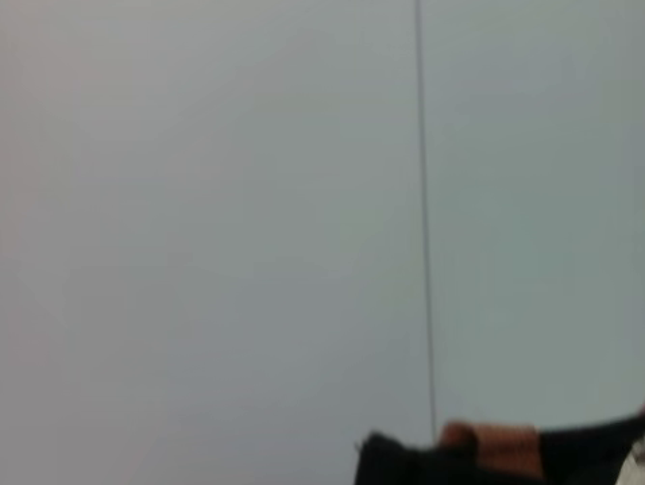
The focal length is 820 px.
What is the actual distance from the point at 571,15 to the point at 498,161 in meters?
0.182

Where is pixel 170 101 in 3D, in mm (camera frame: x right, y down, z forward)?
(-78, -73, 425)

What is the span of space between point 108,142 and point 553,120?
1.338 ft

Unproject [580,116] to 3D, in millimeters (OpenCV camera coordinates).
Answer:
(222, -108, 708)

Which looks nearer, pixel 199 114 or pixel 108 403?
pixel 108 403

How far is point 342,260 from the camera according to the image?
498 millimetres

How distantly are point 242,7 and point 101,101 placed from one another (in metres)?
0.109

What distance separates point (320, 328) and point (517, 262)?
21.0 cm

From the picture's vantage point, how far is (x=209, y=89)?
44.2cm

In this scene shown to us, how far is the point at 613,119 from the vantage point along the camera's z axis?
748mm

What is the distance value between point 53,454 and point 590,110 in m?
0.540

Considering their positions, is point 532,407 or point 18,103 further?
point 532,407

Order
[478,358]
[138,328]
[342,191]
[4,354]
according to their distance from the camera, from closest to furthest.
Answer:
[4,354], [138,328], [342,191], [478,358]

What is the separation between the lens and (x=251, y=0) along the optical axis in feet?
1.532

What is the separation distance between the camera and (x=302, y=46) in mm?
491

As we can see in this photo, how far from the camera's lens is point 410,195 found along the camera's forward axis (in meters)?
0.546

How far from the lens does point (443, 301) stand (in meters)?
0.560

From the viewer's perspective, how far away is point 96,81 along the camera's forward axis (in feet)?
1.305

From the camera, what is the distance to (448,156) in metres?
0.578

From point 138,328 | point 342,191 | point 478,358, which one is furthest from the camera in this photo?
point 478,358

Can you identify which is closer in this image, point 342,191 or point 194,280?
point 194,280

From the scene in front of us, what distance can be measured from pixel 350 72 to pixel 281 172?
0.298 feet

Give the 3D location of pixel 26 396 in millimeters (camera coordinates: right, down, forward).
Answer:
(-129, 67, 364)
